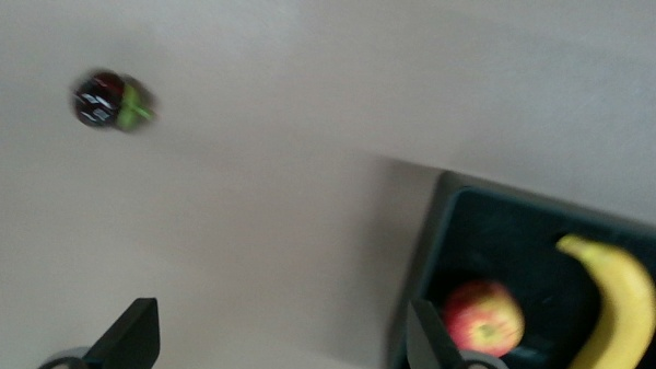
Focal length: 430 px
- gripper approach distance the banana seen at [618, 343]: 243 mm
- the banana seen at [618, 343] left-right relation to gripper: Right
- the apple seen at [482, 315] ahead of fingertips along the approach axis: 225 mm
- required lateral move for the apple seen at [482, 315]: Right
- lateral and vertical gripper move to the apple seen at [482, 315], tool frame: Right: 173 mm / down: 103 mm
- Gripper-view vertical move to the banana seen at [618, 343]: Down
